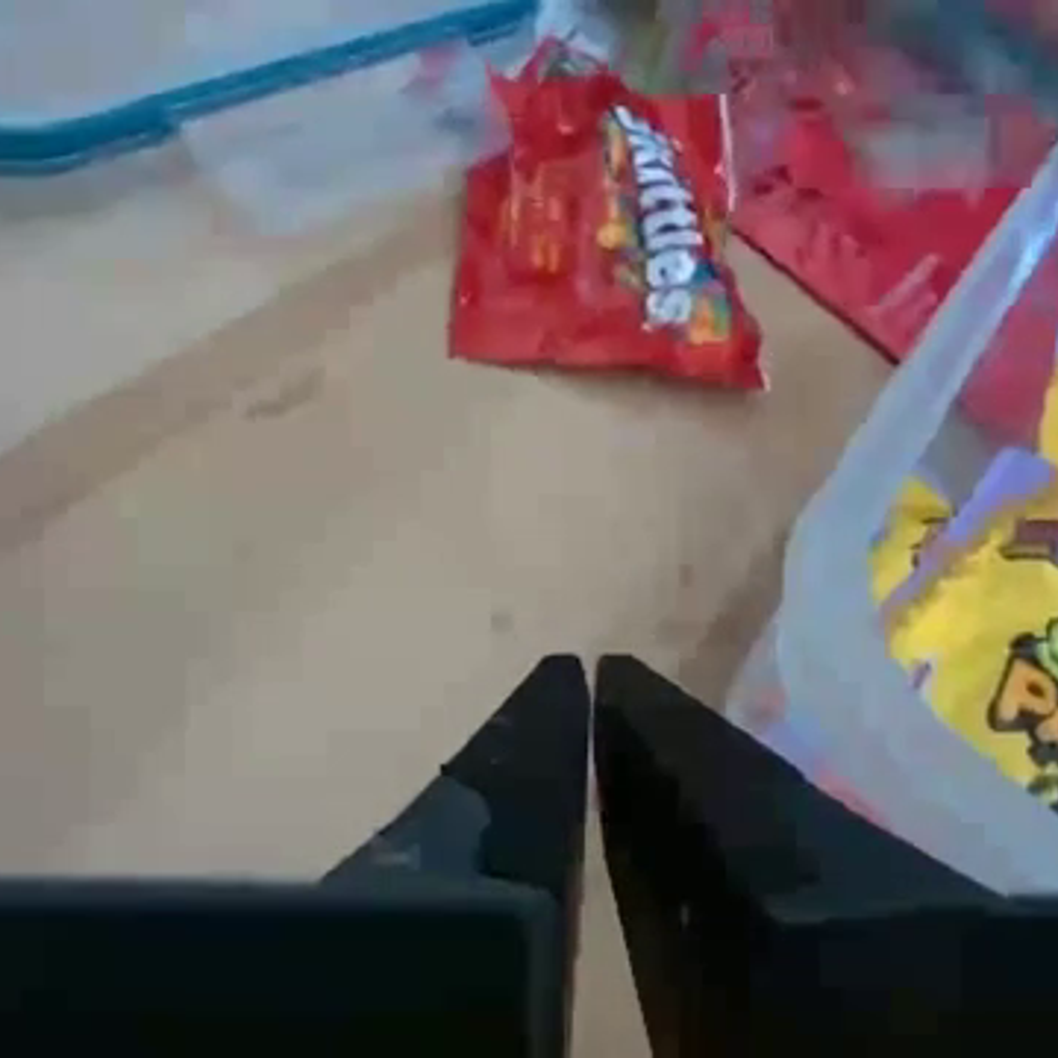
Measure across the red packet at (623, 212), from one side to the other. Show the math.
Real size ≈ 6.1 cm
Edges: (466, 196), (724, 223)
Size in pixels = √((724 − 466)² + (223 − 196)²) = 259 px
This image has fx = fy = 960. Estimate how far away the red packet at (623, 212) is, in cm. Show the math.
Distance = focal length × real size / size in pixels = 960 × 6.1 / 259 = 22.6 cm
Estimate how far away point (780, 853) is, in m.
0.061
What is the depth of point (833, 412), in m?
0.234
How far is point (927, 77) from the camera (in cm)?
29.6
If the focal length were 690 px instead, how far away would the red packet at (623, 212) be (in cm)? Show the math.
Distance = focal length × real size / size in pixels = 690 × 6.1 / 259 = 16.3 cm
